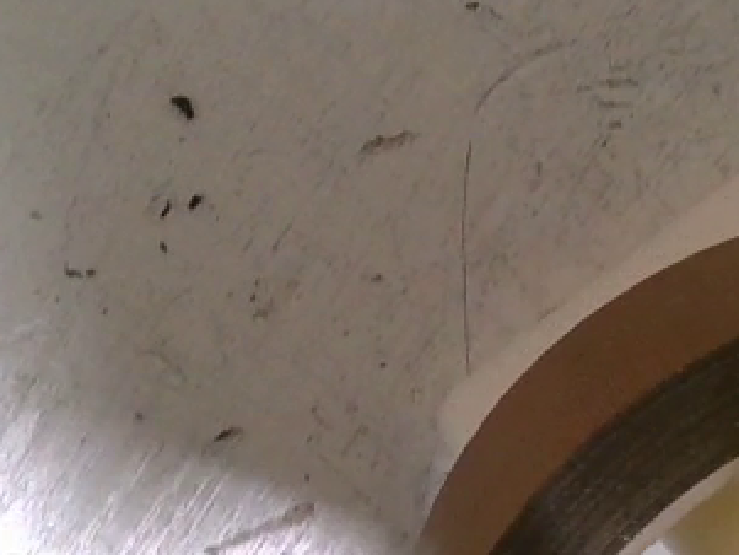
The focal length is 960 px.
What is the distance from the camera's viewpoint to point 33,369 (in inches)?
4.22

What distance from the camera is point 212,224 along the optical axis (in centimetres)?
10.7

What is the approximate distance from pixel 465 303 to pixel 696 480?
4.5cm

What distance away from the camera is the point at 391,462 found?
4.52 inches

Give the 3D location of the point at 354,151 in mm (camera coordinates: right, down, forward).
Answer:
(-1, -13, 107)

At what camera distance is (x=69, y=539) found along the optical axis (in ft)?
0.365

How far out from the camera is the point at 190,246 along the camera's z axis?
0.350 ft

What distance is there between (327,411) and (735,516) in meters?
0.048

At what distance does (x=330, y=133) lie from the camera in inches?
4.18

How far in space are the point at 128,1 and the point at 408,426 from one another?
5.4 cm

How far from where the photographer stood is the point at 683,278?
84 mm

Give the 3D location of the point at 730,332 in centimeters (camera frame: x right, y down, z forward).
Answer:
(2.7, 0.4, 7.0)

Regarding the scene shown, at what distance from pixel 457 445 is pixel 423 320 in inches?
0.64

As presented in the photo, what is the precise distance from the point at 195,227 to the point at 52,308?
1.7cm

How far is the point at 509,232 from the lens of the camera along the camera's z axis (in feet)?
0.364

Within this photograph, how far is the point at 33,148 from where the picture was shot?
0.103m

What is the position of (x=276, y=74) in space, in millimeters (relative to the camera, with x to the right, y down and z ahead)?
(-9, -21, 104)
